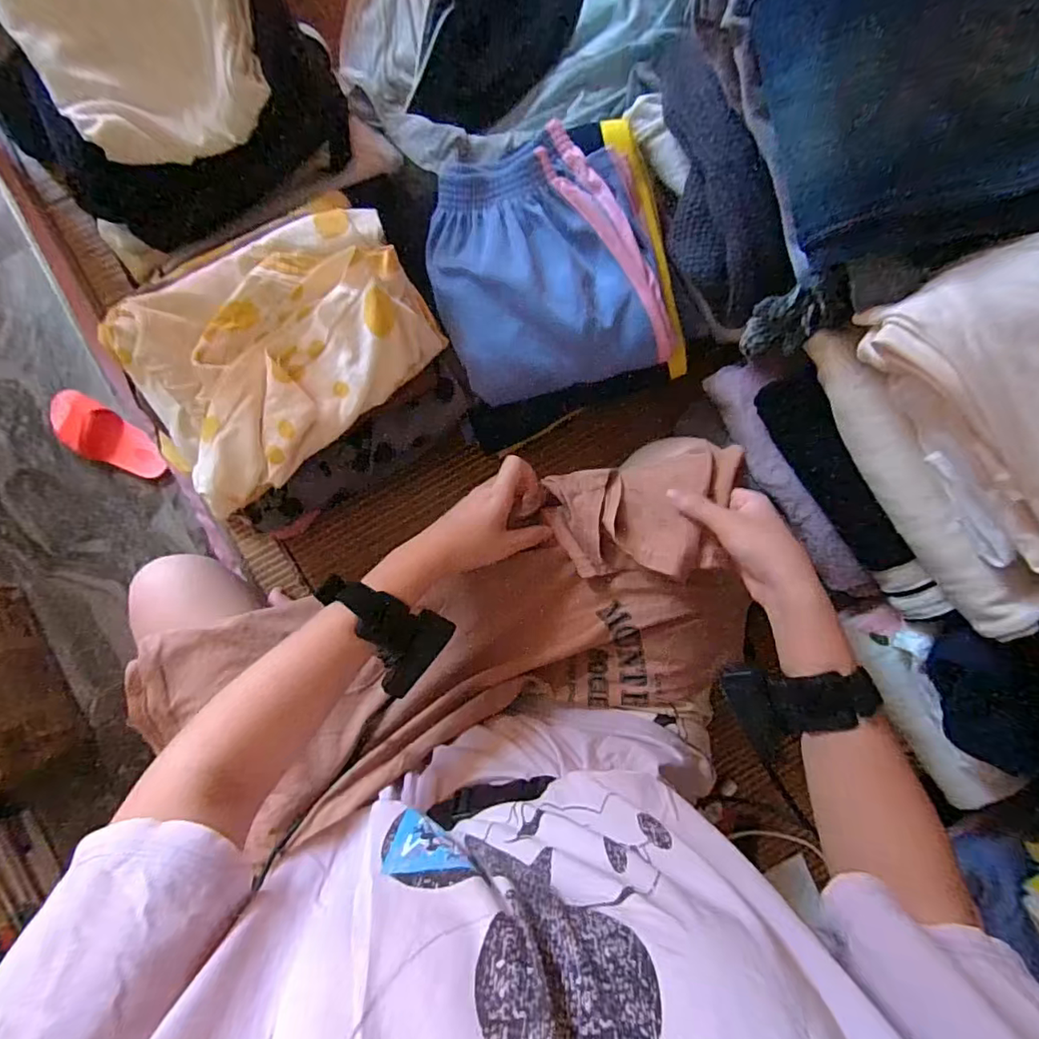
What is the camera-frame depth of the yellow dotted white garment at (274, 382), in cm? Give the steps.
Opposite edges: (157, 419), (405, 274)
Real size across the line of sight: about 24.1 cm
Apparent size = sqrt((405 - 157)^2 + (419 - 274)^2) = 287 px
Focal length: about 530 px
Depth = focal length * real size / apparent size = 530 * 24.1 / 287 = 44.5 cm
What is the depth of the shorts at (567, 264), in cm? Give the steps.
Opposite edges: (554, 121), (625, 374)
Real size across the line of sight: about 24.8 cm
Apparent size = sqrt((625 - 554)^2 + (374 - 121)^2) = 263 px
Depth = focal length * real size / apparent size = 530 * 24.8 / 263 = 50.0 cm
